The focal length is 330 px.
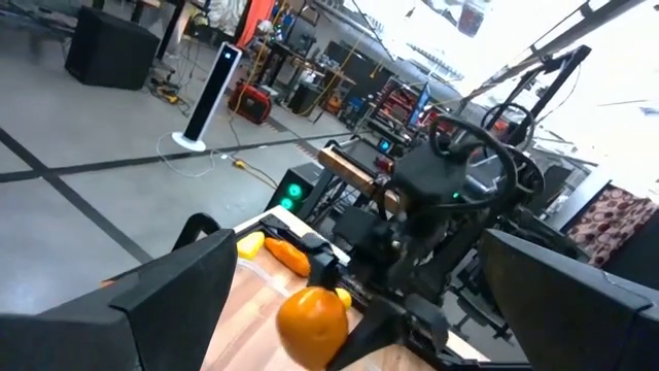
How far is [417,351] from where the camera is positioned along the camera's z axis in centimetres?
69.4

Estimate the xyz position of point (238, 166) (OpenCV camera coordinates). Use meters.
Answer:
(-0.860, -0.203, 3.083)

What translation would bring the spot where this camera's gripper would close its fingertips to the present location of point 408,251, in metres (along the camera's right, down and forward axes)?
(0.068, 0.045, 0.228)

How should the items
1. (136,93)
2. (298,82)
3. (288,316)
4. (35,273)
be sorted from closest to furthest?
1. (288,316)
2. (35,273)
3. (136,93)
4. (298,82)

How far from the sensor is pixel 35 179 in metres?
1.671

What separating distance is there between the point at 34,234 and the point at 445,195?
1790mm

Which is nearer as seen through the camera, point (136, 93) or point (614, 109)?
point (136, 93)

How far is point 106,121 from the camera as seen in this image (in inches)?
98.31

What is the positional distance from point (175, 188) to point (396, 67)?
398.9cm

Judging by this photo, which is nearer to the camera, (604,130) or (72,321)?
(72,321)

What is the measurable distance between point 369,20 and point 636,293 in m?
5.604

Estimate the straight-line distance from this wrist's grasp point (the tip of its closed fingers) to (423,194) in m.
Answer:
0.210

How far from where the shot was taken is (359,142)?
2.569 metres

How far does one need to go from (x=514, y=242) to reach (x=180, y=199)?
2.339 meters

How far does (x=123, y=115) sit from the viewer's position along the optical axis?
2.709 metres

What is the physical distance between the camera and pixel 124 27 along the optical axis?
279.4 cm

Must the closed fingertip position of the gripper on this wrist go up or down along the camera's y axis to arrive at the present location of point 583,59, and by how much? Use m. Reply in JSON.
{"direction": "up", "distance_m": 0.573}

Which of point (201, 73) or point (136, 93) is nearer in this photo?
point (136, 93)

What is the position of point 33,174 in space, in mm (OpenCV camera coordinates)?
(-1527, -70, 1690)

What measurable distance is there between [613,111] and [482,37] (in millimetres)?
1848

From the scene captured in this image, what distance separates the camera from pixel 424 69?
4955 mm

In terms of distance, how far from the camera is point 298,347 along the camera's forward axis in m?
0.278

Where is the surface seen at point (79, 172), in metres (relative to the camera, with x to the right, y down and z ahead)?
(-1.437, -0.090, 1.885)

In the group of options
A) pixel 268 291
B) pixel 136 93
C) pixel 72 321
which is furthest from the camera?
pixel 136 93

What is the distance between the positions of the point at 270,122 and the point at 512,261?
495.6 cm

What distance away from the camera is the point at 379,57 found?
516.5 centimetres

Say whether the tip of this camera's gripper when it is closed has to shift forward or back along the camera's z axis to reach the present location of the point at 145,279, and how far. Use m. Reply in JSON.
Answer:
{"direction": "back", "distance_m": 0.039}
